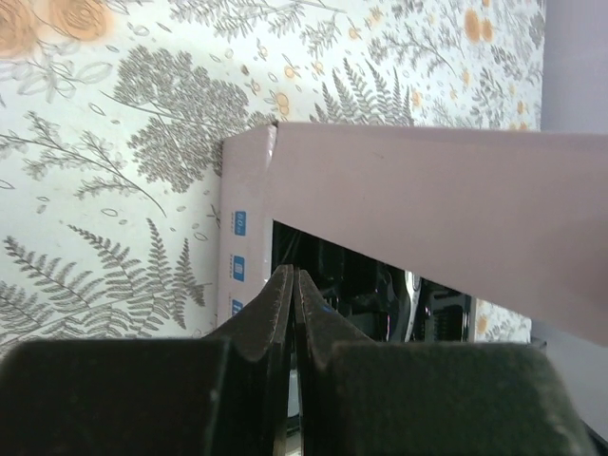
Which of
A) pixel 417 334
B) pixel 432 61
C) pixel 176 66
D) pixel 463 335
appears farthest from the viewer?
pixel 432 61

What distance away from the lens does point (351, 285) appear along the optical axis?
29.0 cm

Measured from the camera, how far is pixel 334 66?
325 millimetres

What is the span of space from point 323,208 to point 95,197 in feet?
0.438

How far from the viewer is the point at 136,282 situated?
231mm

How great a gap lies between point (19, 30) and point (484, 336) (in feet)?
1.979

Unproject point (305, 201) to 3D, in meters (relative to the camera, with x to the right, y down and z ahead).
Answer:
(0.005, -0.015, 0.193)

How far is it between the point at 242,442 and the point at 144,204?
212 mm

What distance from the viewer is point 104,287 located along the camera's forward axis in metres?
0.219

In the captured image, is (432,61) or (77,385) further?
(432,61)

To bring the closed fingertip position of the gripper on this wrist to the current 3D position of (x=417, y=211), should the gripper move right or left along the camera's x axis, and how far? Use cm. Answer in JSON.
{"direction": "right", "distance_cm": 4.6}

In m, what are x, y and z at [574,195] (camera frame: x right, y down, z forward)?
(0.077, -0.010, 0.102)

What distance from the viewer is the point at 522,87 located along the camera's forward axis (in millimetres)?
570

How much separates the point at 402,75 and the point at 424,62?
0.150 feet

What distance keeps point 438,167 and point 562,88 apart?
0.677 m

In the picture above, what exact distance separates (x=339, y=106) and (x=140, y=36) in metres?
0.171

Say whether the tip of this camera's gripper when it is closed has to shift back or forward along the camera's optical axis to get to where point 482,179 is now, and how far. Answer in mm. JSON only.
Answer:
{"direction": "back", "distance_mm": 27}

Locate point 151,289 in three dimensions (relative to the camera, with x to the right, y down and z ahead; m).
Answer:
(-0.093, 0.037, 0.237)

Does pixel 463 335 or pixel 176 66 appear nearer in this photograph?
pixel 176 66

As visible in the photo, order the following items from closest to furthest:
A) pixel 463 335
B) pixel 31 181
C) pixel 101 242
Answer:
pixel 31 181 → pixel 101 242 → pixel 463 335

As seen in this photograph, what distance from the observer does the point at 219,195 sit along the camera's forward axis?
0.263 metres

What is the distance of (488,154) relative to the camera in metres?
0.122

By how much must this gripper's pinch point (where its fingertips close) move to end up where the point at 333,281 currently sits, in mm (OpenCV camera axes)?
(29, 19, 128)

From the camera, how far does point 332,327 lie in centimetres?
8.6

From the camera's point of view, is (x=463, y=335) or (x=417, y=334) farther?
(x=463, y=335)

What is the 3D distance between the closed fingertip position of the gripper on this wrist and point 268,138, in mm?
97

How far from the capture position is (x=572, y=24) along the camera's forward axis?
2.027ft
